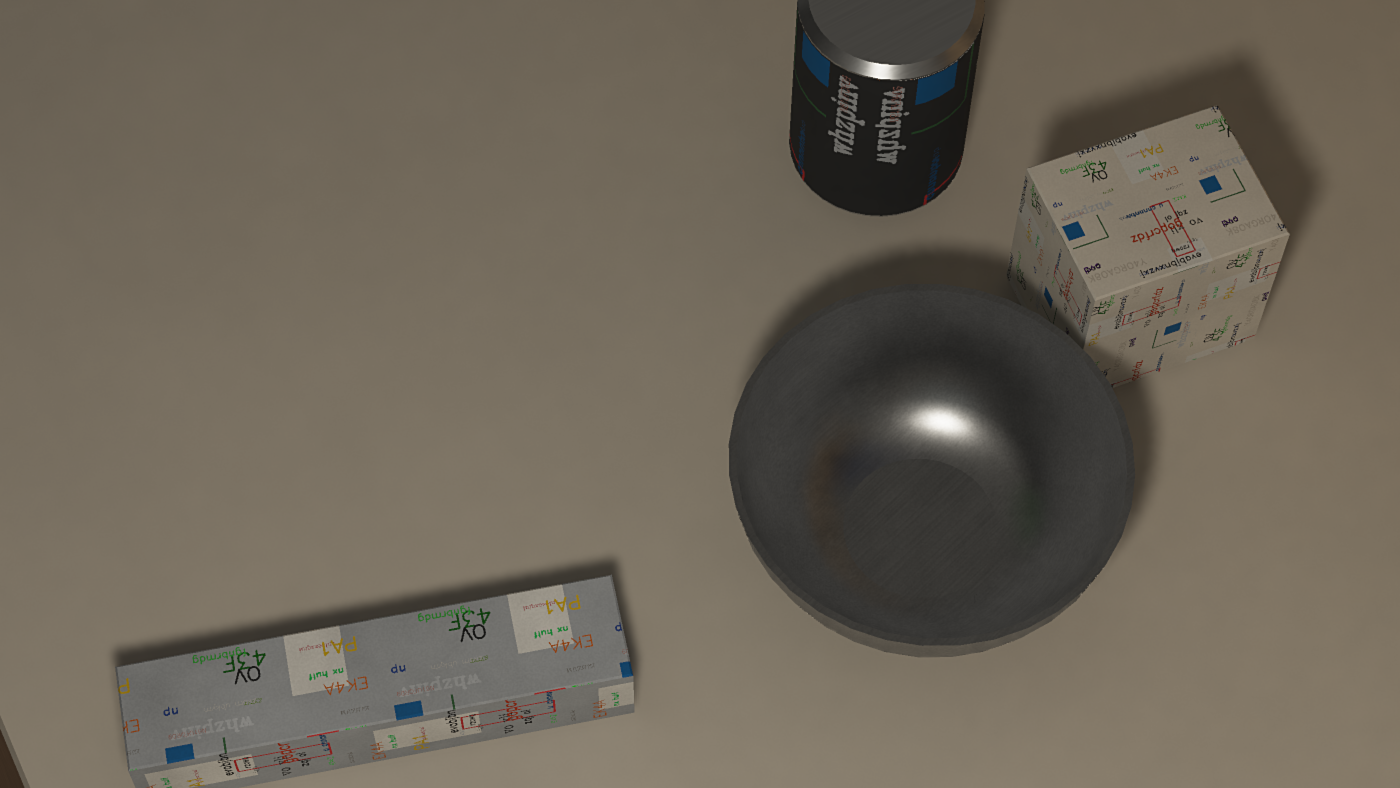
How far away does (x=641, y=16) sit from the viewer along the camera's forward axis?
132.4cm

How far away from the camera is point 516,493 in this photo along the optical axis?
47.82 inches

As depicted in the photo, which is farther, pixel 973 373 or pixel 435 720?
pixel 973 373

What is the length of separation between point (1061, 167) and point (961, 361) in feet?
0.28

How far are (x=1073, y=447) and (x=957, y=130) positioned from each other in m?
0.14

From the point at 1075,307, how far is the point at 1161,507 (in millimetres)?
91

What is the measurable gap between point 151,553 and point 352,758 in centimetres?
12.4

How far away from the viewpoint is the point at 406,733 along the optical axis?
1.14 meters

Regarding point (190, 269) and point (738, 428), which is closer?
point (738, 428)

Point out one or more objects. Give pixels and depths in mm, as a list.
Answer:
- box [377, 688]: 1134 mm

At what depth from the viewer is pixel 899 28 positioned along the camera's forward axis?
46.80 inches

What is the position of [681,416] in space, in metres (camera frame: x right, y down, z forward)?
(-0.007, 0.009, 1.231)

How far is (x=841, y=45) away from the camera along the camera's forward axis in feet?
3.89

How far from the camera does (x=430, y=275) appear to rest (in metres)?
1.26

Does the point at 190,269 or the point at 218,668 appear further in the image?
the point at 190,269

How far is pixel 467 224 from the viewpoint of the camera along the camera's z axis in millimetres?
1274

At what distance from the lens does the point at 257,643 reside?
1.14 m

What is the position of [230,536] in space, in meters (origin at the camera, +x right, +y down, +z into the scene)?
(-0.186, 0.056, 1.205)
